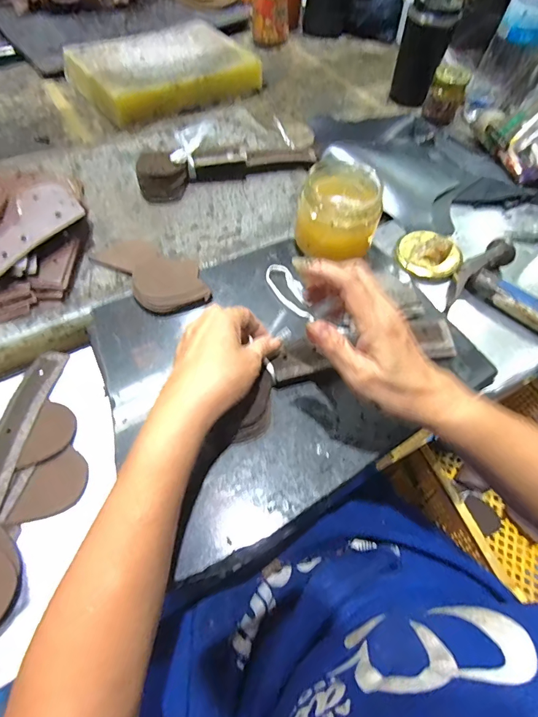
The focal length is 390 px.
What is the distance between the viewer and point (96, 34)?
0.80 meters

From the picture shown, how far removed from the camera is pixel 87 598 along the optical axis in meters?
0.21

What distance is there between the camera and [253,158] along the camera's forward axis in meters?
0.52

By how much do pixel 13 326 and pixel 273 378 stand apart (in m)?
0.26

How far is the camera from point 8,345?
38.0 cm

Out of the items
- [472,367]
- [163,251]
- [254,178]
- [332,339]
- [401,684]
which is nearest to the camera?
[401,684]

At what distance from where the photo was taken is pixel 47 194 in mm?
415

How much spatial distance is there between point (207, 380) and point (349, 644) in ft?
0.61

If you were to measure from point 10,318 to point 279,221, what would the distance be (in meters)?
0.31

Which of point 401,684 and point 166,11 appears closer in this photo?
point 401,684

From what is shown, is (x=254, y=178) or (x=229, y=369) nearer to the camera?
(x=229, y=369)

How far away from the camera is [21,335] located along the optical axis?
0.38 metres

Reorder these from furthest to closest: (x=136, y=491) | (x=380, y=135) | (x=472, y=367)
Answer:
(x=380, y=135)
(x=472, y=367)
(x=136, y=491)

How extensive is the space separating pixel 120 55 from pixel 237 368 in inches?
30.50

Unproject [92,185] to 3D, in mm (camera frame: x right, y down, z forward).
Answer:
(-230, -226, 513)

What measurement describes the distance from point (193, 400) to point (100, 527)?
0.299 feet

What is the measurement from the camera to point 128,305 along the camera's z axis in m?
0.39

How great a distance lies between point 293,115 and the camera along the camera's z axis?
71.1cm

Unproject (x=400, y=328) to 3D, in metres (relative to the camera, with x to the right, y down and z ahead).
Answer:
(0.091, -0.021, 0.271)

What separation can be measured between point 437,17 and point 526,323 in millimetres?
555

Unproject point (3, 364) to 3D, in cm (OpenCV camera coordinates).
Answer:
(-26.3, 0.6, 38.9)

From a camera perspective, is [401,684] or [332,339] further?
[332,339]

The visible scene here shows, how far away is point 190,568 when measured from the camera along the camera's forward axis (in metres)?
0.28
